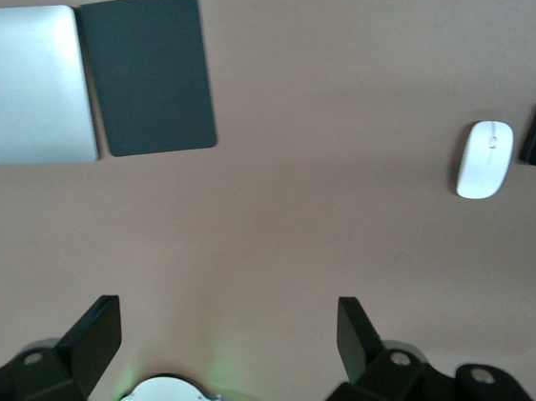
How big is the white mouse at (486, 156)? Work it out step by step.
Physical span ≈ 11.1 cm
Edge pixels: (477, 198), (495, 121)
Span in pixels = √((495 - 477)² + (198 - 121)²) = 79 px
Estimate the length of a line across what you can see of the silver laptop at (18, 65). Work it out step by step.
Physical span ≈ 21.4 cm
Edge pixels: (17, 7), (21, 162)
Span in pixels = √((21 - 17)² + (162 - 7)²) = 155 px
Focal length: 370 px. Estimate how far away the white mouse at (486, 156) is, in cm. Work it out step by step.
Depth = focal length × physical span / span in pixels = 370 × 11.1 / 79 = 52.0 cm
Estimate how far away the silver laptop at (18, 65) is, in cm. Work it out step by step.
Depth = focal length × physical span / span in pixels = 370 × 21.4 / 155 = 51.1 cm
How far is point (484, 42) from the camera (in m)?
0.473
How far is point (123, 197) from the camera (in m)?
0.562
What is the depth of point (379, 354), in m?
0.110
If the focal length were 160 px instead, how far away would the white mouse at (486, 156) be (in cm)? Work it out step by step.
Depth = focal length × physical span / span in pixels = 160 × 11.1 / 79 = 22.5 cm
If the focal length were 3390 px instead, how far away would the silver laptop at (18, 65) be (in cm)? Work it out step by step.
Depth = focal length × physical span / span in pixels = 3390 × 21.4 / 155 = 468.0 cm
